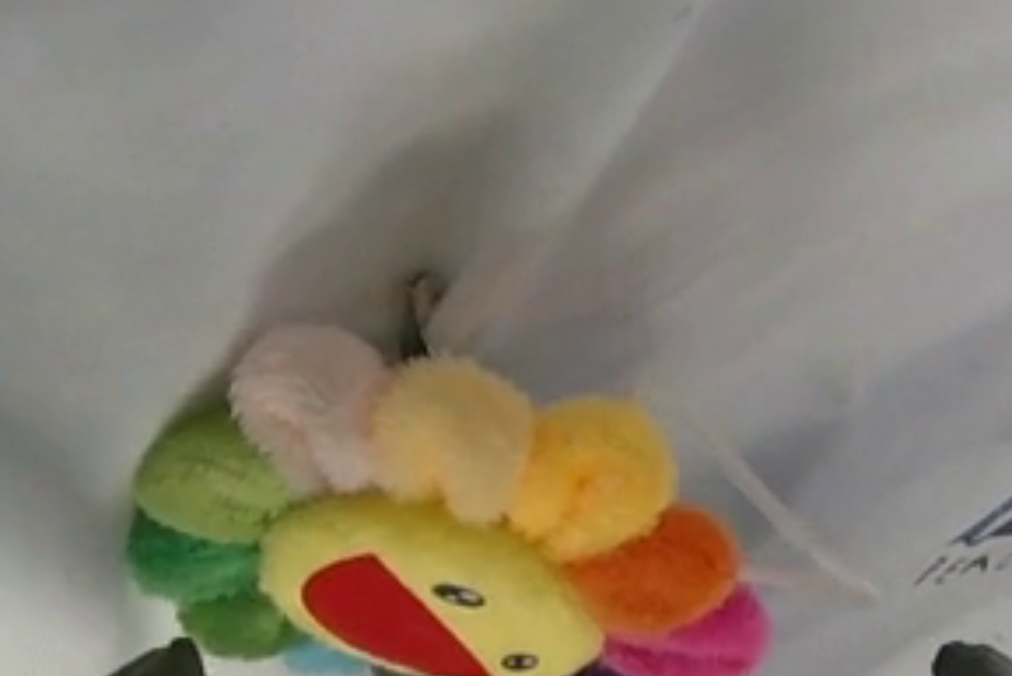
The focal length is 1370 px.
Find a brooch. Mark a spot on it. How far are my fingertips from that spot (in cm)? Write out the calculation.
Where the fingertips would meet: at (562, 643), depth ≈ 14.9 cm
Brooch: at (446, 548), depth ≈ 13.9 cm
Forward = object depth - fingertip depth = 13.9 - 14.9 = -1.0 cm
Right of the fingertips ≈ -1.2 cm
Down from the fingertips ≈ -1.1 cm
Distance = √(forward² + right² + down²) = √((-1.0)² + (-1.2)² + (-1.1)²) = 1.9 cm
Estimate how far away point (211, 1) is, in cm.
9.9
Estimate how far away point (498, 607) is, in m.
0.145
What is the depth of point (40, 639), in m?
0.156
